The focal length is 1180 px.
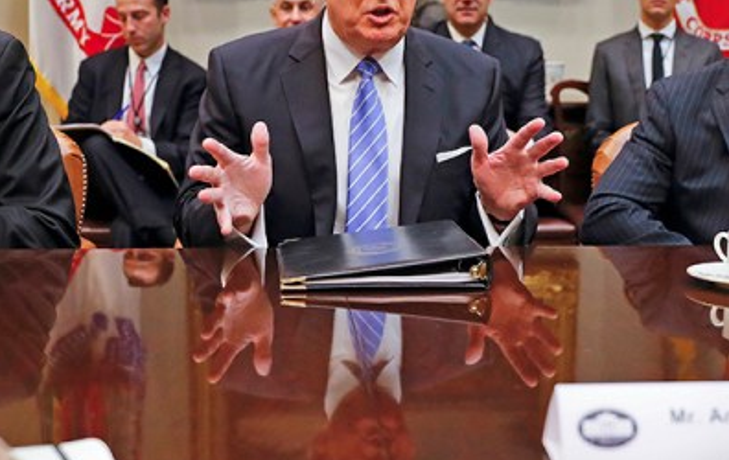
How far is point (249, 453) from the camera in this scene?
1.11 metres

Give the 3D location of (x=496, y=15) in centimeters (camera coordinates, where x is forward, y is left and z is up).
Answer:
(640, -71, 116)

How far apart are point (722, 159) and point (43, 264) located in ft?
5.03

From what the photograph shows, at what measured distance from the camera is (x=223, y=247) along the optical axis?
240cm

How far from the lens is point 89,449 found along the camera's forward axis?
106 centimetres

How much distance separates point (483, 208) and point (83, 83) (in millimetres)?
3728

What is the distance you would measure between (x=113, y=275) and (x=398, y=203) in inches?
32.9

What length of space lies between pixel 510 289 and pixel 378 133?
870 mm

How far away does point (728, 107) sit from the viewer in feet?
8.93

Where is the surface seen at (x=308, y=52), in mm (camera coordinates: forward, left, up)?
(2720, 129, 410)

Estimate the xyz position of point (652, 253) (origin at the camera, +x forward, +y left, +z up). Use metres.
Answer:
(2.15, -0.52, -0.04)

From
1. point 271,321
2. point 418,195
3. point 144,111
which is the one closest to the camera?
point 271,321

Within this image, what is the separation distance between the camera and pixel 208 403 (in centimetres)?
126

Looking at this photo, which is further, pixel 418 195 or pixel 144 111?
pixel 144 111

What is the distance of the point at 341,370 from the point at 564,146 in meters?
4.59

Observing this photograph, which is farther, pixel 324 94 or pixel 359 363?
pixel 324 94

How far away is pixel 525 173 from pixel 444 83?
44cm

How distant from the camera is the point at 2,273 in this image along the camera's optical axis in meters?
1.95

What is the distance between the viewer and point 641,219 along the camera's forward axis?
2514mm

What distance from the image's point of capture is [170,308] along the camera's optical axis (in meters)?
1.71

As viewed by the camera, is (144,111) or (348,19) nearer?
(348,19)

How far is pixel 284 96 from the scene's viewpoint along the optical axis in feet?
8.76

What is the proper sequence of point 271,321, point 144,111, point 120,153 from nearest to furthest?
point 271,321
point 120,153
point 144,111
